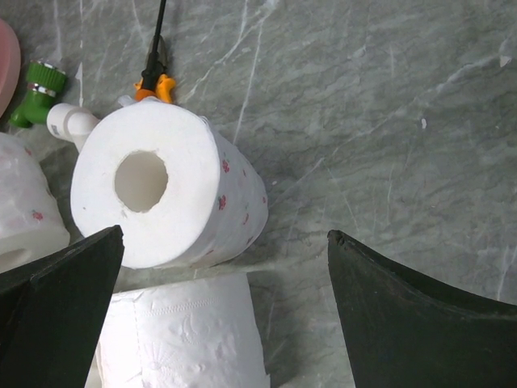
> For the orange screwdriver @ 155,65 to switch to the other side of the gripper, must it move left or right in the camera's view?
right
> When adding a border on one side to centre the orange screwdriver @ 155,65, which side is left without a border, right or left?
right
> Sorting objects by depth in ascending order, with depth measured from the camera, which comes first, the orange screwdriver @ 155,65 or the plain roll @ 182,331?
the plain roll
